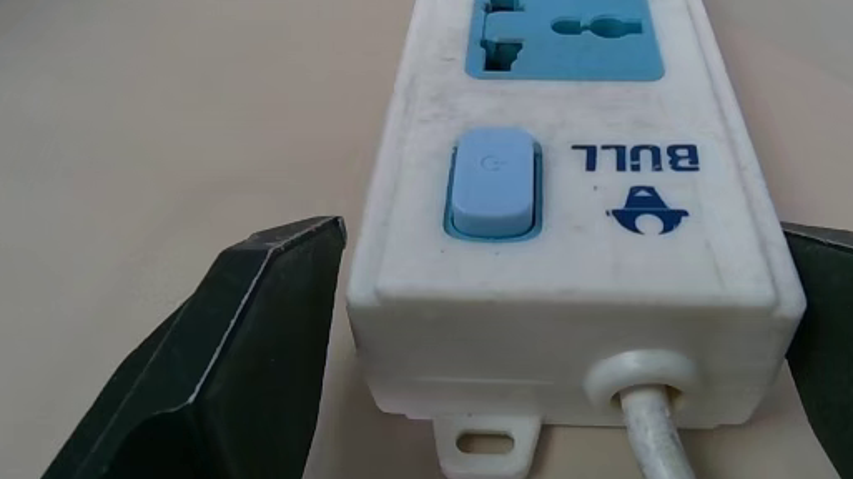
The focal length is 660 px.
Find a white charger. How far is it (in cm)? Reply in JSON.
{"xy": [571, 255], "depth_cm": 8.0}
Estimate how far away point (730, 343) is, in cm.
8.0
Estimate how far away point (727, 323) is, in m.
0.077
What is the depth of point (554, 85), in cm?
10.5
